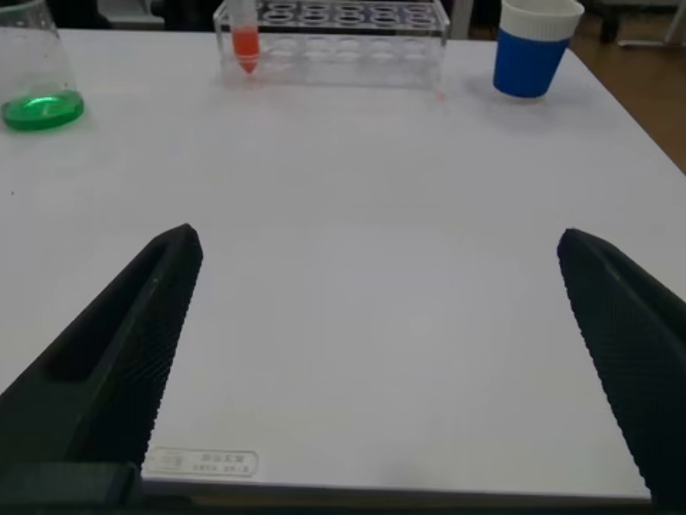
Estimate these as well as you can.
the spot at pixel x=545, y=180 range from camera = 39.2 cm
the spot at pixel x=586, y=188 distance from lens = 38.6 cm
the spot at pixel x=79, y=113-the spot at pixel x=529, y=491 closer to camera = The spot at pixel x=529, y=491
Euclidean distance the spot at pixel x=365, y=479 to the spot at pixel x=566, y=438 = 10.4 cm
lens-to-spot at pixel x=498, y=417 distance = 23.7 cm
